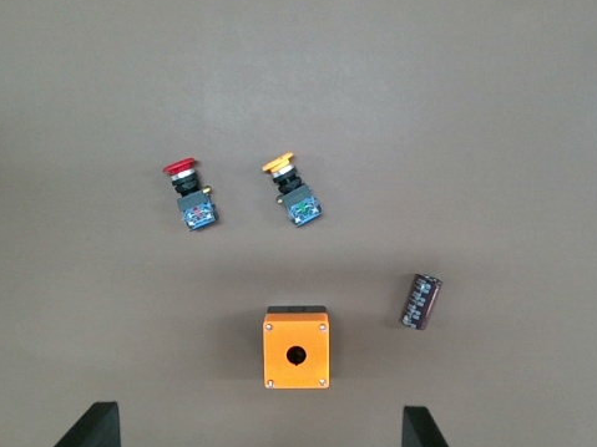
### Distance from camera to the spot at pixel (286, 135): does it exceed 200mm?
yes

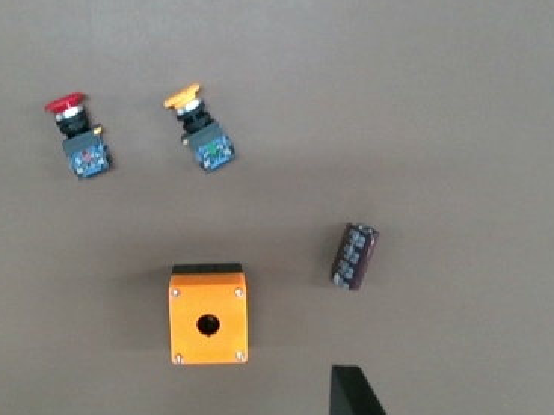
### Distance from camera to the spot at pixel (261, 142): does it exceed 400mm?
yes

